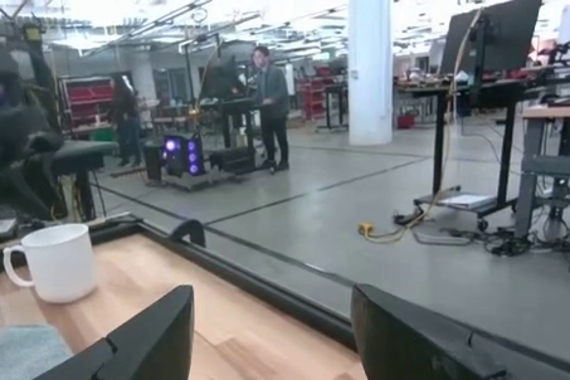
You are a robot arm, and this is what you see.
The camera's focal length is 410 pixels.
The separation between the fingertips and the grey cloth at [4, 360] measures 374 millimeters.
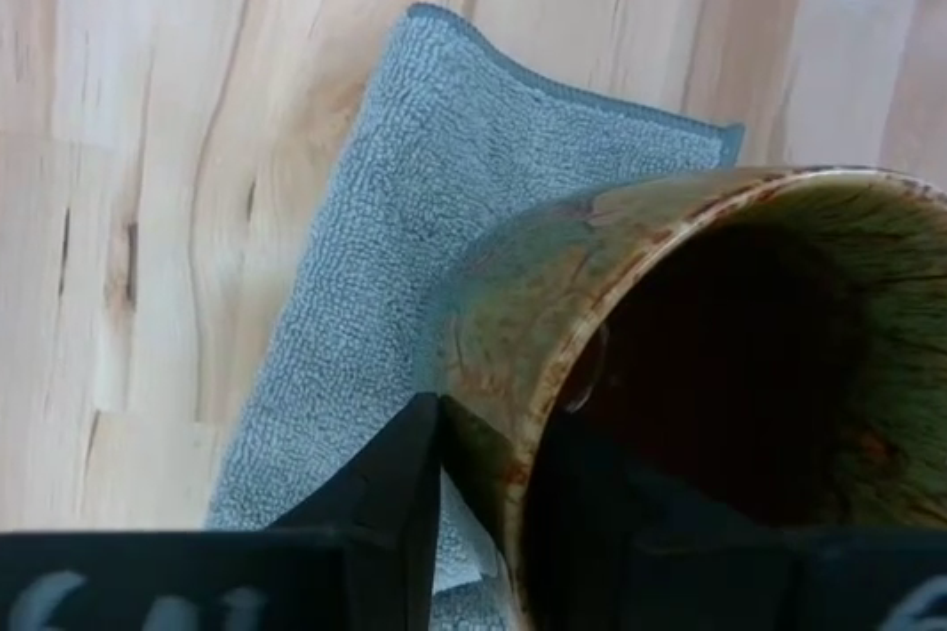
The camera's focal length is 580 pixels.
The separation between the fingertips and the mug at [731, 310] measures 83 millimeters.
